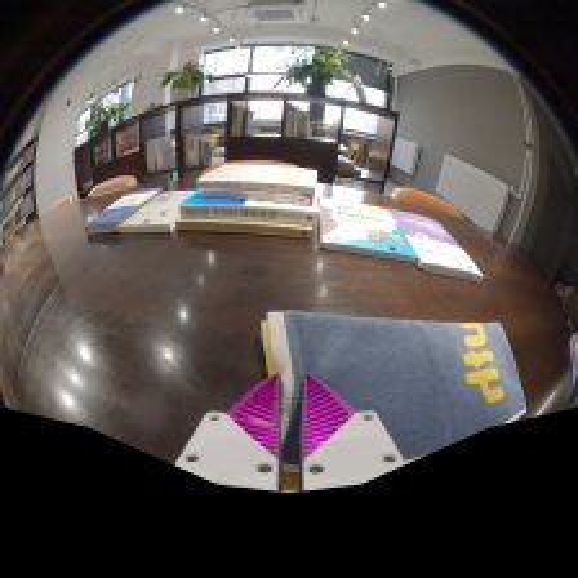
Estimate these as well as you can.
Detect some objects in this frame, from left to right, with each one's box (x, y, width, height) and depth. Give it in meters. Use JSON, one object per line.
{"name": "dark wooden bookshelf", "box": [75, 90, 322, 106], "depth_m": 3.928}
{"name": "blue book", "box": [85, 188, 78, 47], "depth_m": 0.365}
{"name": "orange chair", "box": [88, 175, 49, 21], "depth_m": 0.692}
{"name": "thick white book", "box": [119, 191, 72, 41], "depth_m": 0.416}
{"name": "cream book", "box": [175, 219, 137, 18], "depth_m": 0.374}
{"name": "thick white book", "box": [181, 188, 139, 36], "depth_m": 0.361}
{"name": "thick white book", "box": [196, 163, 121, 33], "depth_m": 0.381}
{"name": "thick white book", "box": [201, 188, 111, 18], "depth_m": 0.368}
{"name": "colorful illustrated book", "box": [320, 199, 98, 62], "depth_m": 0.407}
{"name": "purple and white book", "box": [390, 209, 93, 72], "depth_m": 0.378}
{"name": "orange chair", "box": [392, 188, 72, 31], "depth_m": 0.712}
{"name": "white radiator", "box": [392, 139, 29, 36], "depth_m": 3.401}

